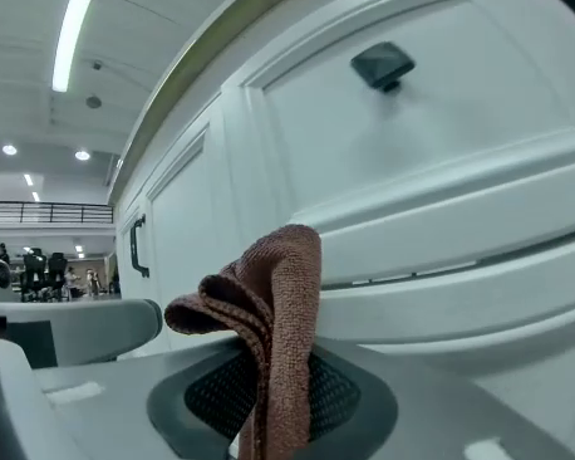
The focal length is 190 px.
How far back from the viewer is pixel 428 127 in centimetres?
8.5

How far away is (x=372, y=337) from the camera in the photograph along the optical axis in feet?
0.303

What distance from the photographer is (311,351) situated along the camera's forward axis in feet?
0.242

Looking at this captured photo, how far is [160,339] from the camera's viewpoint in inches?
11.12

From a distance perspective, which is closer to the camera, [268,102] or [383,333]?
[383,333]

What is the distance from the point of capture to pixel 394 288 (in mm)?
88

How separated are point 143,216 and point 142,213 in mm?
18

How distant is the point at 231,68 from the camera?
185 mm

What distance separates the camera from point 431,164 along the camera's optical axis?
8.6 centimetres

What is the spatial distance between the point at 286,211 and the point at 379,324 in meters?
0.093

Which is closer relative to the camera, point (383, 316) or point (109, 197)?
point (383, 316)

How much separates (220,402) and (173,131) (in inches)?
13.69

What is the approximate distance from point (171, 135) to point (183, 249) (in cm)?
19.5

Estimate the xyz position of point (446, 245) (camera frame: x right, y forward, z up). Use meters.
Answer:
(0.077, 0.076, -0.007)

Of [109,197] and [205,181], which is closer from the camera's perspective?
[205,181]

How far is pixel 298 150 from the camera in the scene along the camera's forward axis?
13.2cm

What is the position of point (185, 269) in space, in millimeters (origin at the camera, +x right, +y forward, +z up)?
(-136, 229, -52)

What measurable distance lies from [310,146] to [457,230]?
4.04 inches

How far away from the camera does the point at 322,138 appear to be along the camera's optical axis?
0.123m

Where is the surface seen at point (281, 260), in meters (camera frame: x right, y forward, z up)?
(-0.003, 0.083, -0.014)

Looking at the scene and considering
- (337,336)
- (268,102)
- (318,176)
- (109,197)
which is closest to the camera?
(337,336)

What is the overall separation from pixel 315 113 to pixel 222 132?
0.105 m

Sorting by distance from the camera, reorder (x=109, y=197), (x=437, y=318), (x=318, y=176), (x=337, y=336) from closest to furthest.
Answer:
(x=437, y=318) → (x=337, y=336) → (x=318, y=176) → (x=109, y=197)
